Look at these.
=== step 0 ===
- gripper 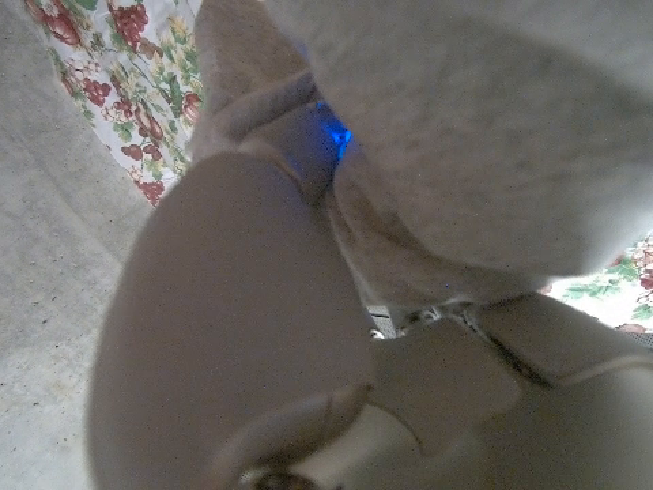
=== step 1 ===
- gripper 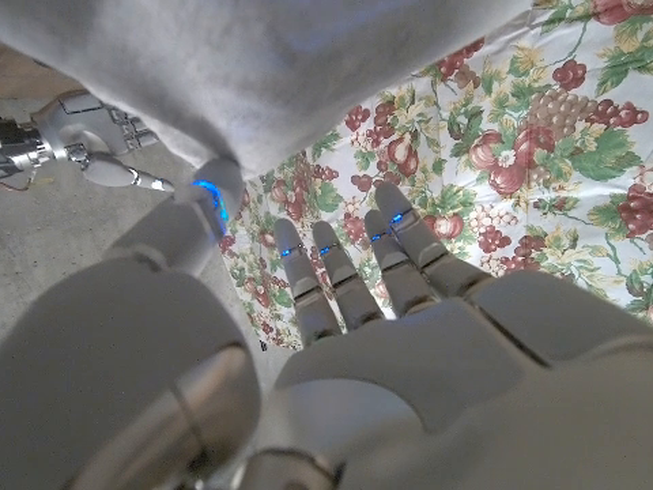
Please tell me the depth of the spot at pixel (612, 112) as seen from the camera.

~48.1 cm

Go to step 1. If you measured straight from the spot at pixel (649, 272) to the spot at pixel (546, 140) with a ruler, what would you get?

~27.1 cm

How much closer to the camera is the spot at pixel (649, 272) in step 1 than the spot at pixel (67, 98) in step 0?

24.9 cm

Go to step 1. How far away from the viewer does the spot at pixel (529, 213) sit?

~58.9 cm

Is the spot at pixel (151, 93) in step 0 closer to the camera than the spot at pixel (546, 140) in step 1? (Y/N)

N

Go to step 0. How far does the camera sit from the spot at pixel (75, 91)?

~75.0 cm

